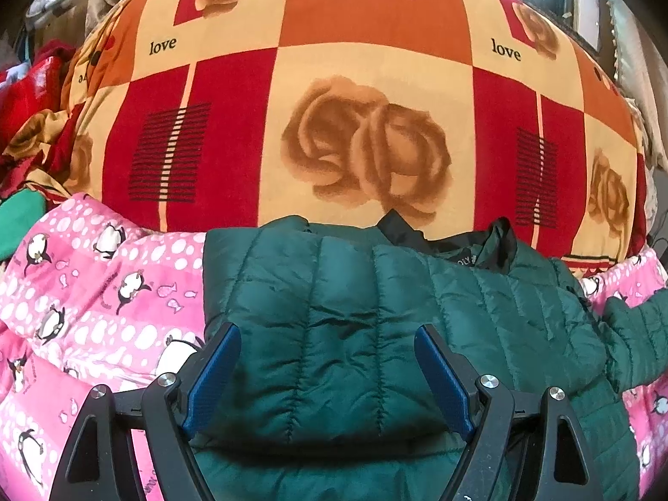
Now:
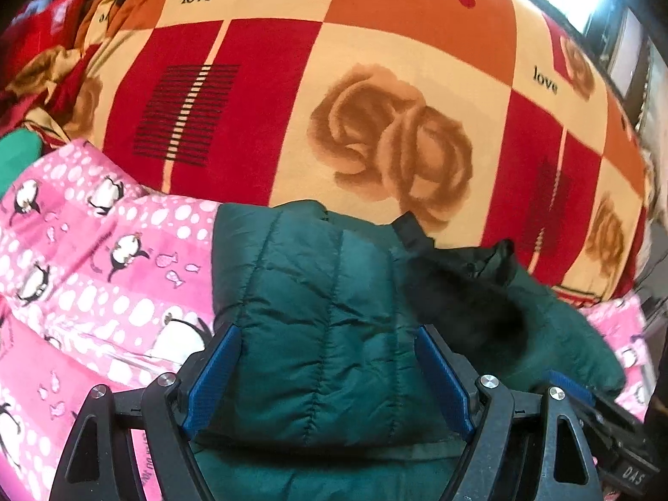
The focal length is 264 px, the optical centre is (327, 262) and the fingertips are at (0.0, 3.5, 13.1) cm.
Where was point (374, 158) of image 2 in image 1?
[348, 165]
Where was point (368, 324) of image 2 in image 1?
[347, 322]
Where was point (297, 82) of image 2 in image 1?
[264, 108]
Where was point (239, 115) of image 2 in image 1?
[218, 149]
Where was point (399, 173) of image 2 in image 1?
[376, 174]
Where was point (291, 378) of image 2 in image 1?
[269, 377]
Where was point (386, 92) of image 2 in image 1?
[348, 99]
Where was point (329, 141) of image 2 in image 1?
[302, 157]
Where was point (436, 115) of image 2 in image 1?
[401, 110]
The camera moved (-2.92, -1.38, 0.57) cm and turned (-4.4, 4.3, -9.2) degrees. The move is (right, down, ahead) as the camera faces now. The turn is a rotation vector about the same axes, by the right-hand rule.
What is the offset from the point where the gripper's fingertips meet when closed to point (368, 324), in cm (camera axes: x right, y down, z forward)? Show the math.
Match in image 1: (347, 322)
Lens distortion: small
With the camera's turn undone = (347, 322) rotated by (4.4, -4.3, 9.2) degrees = (319, 302)
Shift in x = 319 - 368 = -49 px
Pixels from centre = 319 - 327 = -8 px
Depth = (focal length × move right - pixels from centre × move ahead) / shift = (264 × (-2.92) - (-8) × 0.57) / (-49) = (-770.88 - (-4.56)) / (-49) = -766.32 / (-49) = 15.6 cm
Right of the camera = (x - centre x) × depth / focal length = (368 - 327) × 15.6 / 264 = 2.4 cm
Down from the camera = (y - centre y) × depth / focal length = (324 - 262) × 15.6 / 264 = 3.7 cm
From the fingertips = (right, down, depth) - fingertips = (2.4, 3.7, 15.6) - (0.0, 3.5, 13.1) = (2.4, 0.2, 2.5) cm
Between the fingers? no
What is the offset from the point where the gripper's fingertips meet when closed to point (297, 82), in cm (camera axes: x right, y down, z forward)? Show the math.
Match in image 1: (264, 108)
Lens distortion: large, but it has little effect on this depth
With the camera's turn undone = (264, 108) rotated by (4.4, -4.3, 9.2) degrees = (268, 66)
Shift in x = 268 - 297 = -29 px
Pixels from centre = 268 - 327 = -59 px
Depth = (focal length × move right - pixels from centre × move ahead) / shift = (264 × (-2.92) - (-59) × 0.57) / (-29) = (-770.88 - (-33.63)) / (-29) = -737.25 / (-29) = 25.4 cm
Right of the camera ≈ -3.5 cm
Down from the camera ≈ -21.1 cm
From the fingertips = (right, down, depth) - fingertips = (-3.5, -21.1, 25.4) - (0.0, 3.5, 13.1) = (-3.5, -24.6, 12.3) cm
Between the fingers? no
